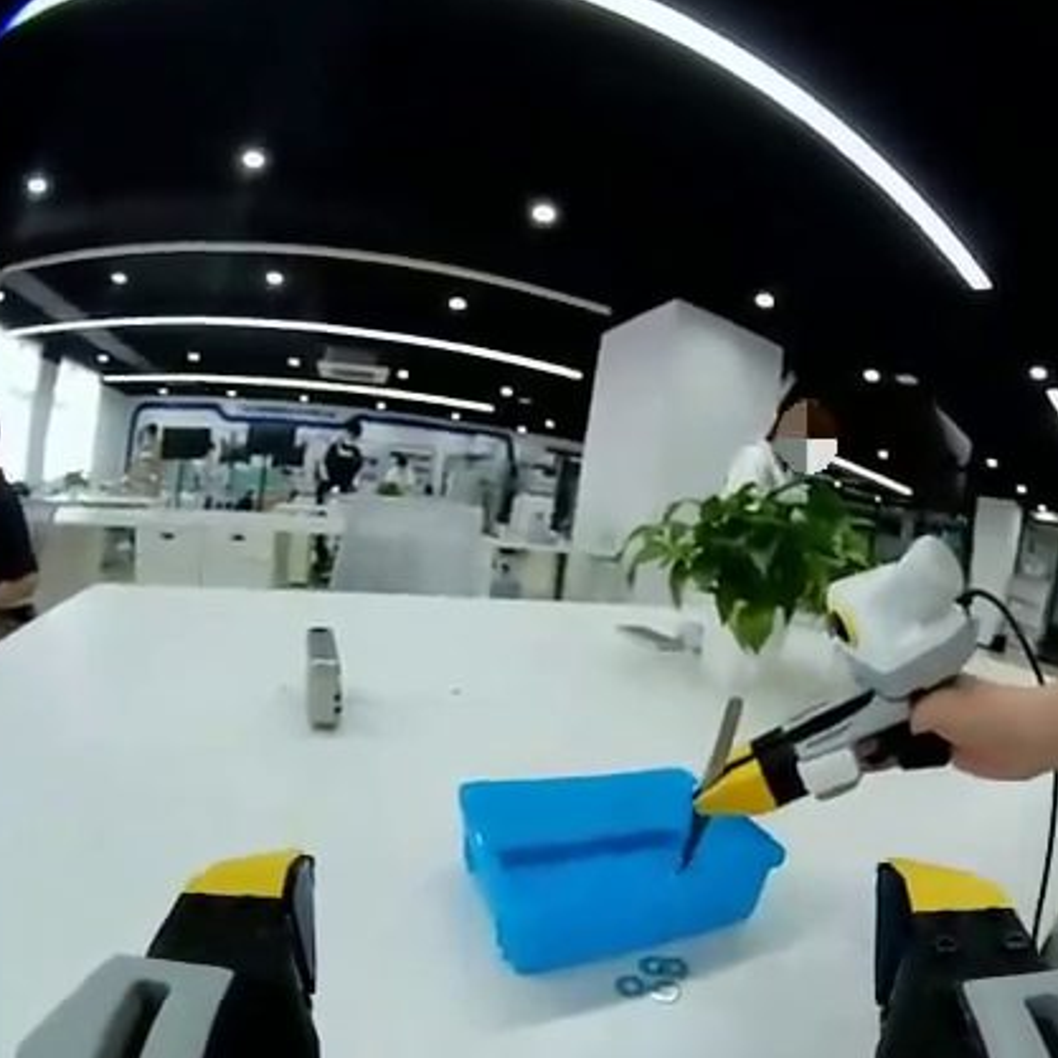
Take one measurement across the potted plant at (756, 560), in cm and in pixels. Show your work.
True span ≈ 22.0 cm
Endpoints: (712, 494), (793, 615)
Apparent span = sqrt((793 - 712)^2 + (615 - 494)^2) = 146 px
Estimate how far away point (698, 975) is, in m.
0.24
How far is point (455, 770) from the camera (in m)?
0.43
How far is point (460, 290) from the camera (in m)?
3.46
